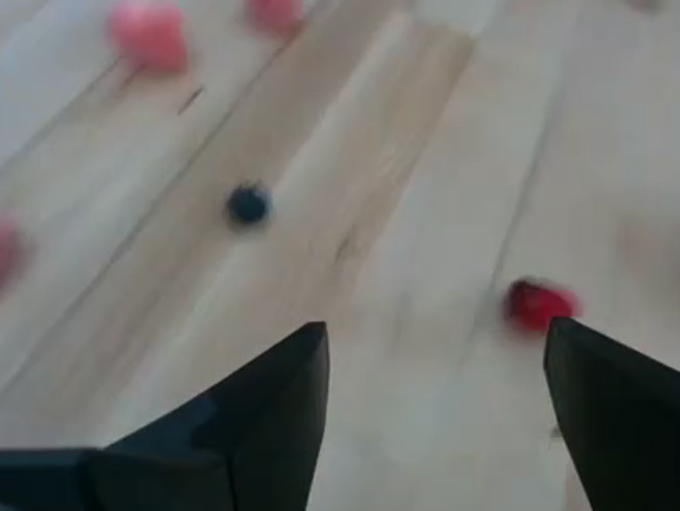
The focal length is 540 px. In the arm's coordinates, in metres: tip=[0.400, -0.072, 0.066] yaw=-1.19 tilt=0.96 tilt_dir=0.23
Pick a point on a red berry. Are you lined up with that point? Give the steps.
Red berry: at (540, 302)
Where the gripper would land if it went straight down: (369, 435)
Offset right in the image ≈ 0.054 m
Offset up in the image ≈ 0.041 m
Image right, in the arm's axes = (cos(yaw), sin(yaw)) = (cos(-1.19), sin(-1.19)) = (0.372, -0.928)
Image up, in the arm's axes = (-sin(yaw), cos(yaw)) = (0.928, 0.372)
Move = offset right × image right + offset up × image up = 0.054 × (0.372, -0.928) + 0.041 × (0.928, 0.372) = (0.058, -0.035) m
New position = tip + move = (0.400, -0.072) + (0.058, -0.035) = (0.458, -0.107) m
Distance to move = √(0.058² + (-0.035)²) = 0.068 m
Lined up (within 0.02 m)? 0.068 ≥ 0.02, so no
